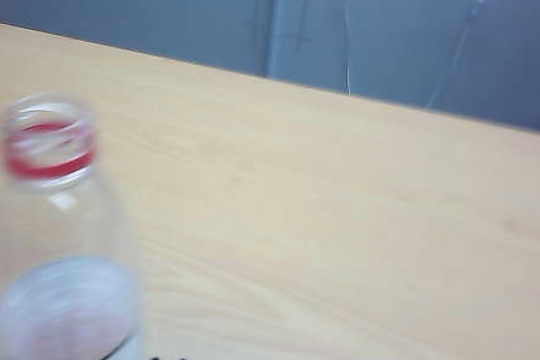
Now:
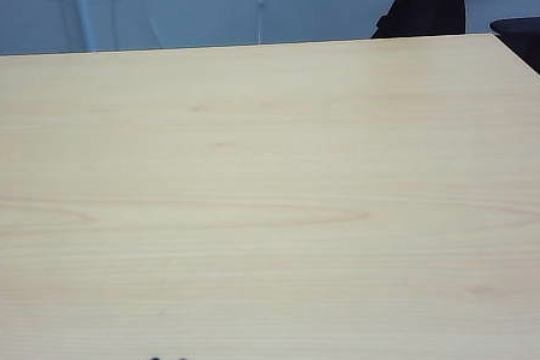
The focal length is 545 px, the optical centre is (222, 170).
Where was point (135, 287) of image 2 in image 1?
out of view
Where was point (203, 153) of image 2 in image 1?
[536, 298]
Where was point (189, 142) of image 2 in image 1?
[515, 275]
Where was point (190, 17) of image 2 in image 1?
[388, 14]
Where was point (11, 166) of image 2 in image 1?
[326, 251]
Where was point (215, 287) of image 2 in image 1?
out of view
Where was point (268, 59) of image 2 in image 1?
out of view
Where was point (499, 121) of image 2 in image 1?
out of view
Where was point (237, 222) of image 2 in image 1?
out of view
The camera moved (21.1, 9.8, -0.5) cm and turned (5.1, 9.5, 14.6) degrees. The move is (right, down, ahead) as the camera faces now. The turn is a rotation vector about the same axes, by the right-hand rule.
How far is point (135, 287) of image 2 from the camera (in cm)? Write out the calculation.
Same point in image 1: out of view, so can't triangulate
Estimated depth: about 32.9 cm
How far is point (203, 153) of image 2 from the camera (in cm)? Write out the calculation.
Same point in image 1: (536, 298)
Lens distortion: small
Without the rotation = (536, 298) rotated by (-5.1, -9.5, -14.6) degrees = (456, 269)
Parallax in x = 456 - 203 = 253 px
Pixels from centre = 456 - 222 = 234 px
Depth = (focal length * move right - pixels from centre * move ahead) / parallax = (545 * 21.1 - 234 * (-0.5)) / 253 = (11499.5 - (-117)) / 253 = 11616.5 / 253 = 45.9 cm
